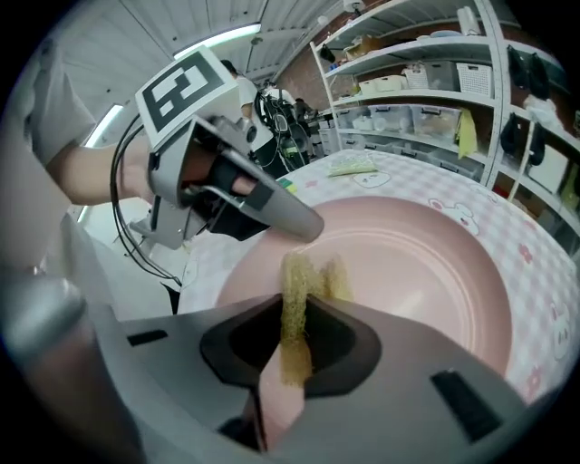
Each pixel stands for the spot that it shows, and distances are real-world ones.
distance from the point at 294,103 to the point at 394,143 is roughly 146 cm
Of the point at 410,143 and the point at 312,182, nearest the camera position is the point at 312,182.
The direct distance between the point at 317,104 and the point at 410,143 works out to 267 cm.
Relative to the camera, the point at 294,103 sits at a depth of 157 cm.
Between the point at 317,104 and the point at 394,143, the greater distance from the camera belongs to the point at 317,104.
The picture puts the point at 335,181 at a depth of 30 cm.
